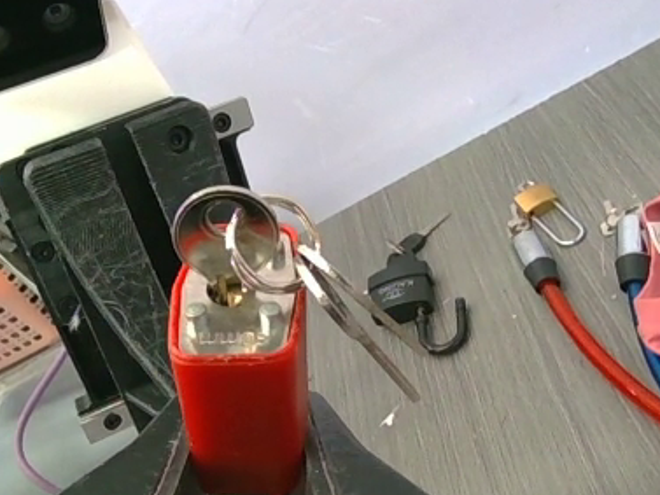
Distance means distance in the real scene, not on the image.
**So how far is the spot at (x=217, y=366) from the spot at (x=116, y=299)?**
94 millimetres

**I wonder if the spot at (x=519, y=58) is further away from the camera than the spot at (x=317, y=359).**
yes

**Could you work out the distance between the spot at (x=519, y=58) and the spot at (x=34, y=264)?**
691 millimetres

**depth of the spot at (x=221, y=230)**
100 millimetres

